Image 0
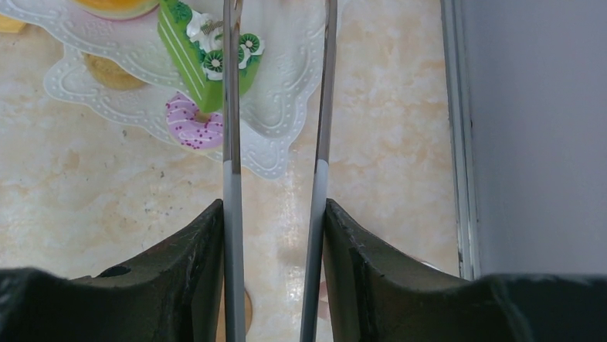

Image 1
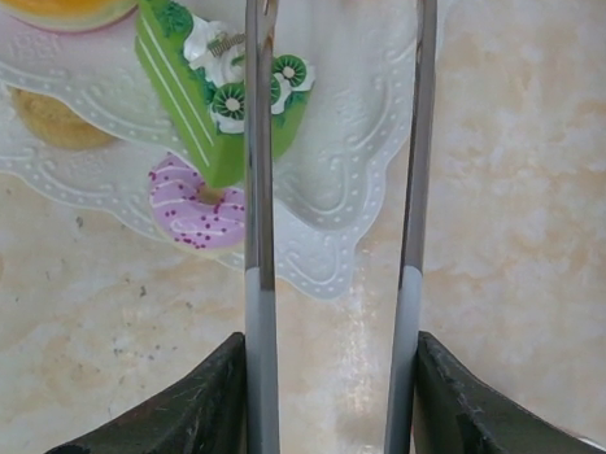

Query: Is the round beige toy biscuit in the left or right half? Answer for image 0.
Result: left
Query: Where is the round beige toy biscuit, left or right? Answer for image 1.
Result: left
